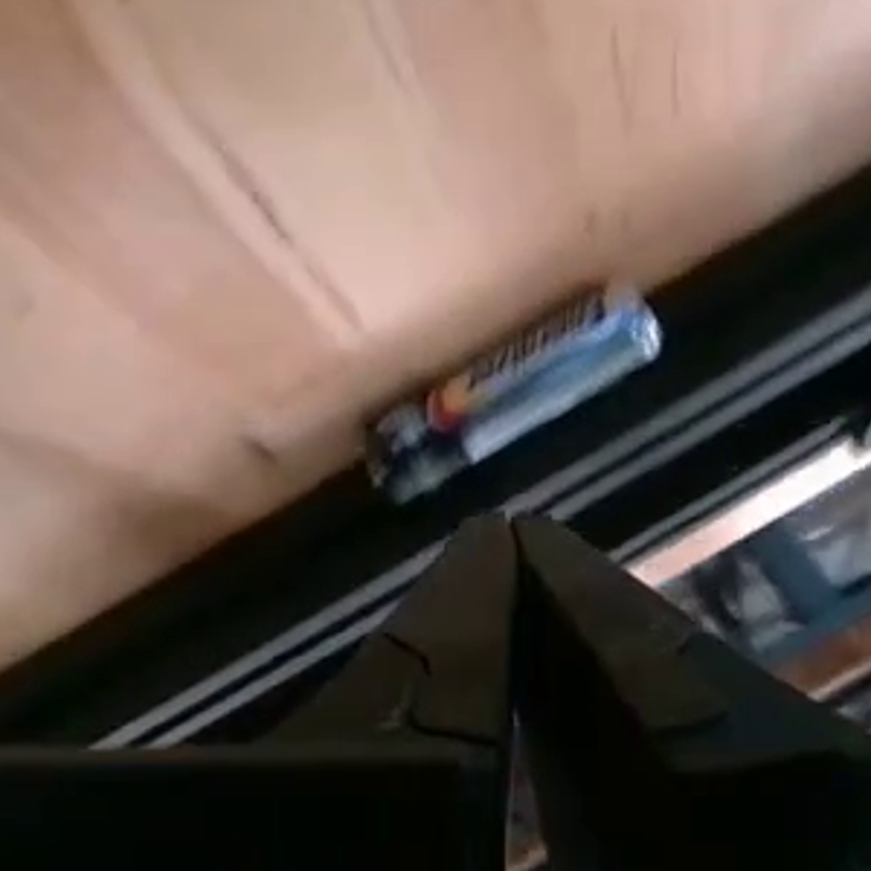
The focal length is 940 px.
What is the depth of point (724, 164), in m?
0.139
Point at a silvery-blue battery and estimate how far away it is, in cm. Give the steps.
Position in the image: (590, 344)
Opposite edges: (369, 472), (648, 310)
Size in pixels = √((648 − 369)² + (472 − 310)²) = 323 px
Physical size ≈ 5.1 cm
Depth = focal length × physical size ÷ size in pixels = 940 × 5.1 ÷ 323 = 14.8 cm
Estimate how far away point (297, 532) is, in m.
0.160
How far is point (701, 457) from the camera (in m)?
0.194
